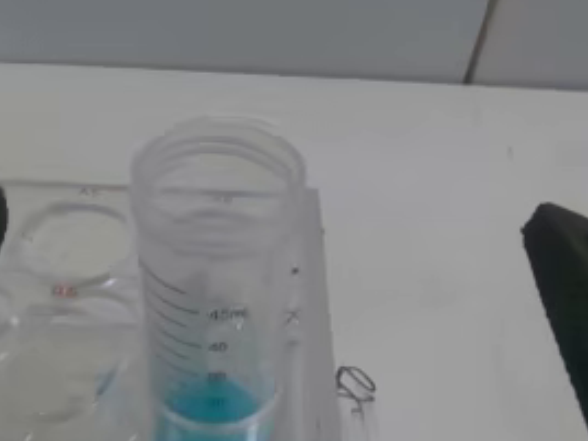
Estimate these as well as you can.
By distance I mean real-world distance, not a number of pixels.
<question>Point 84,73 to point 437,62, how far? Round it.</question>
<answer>7 in.</answer>
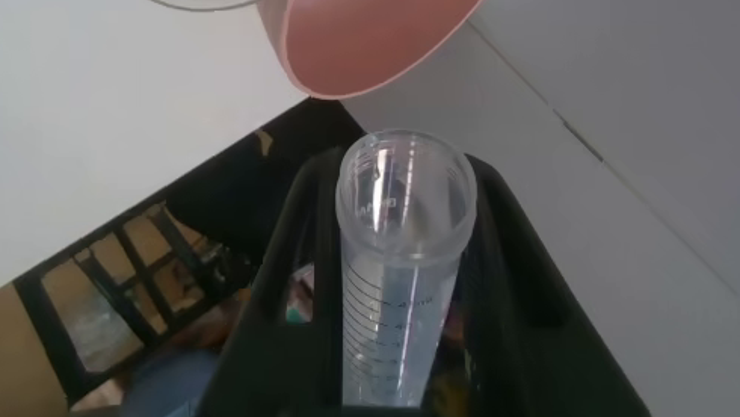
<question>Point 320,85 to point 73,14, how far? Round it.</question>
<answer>5 in.</answer>
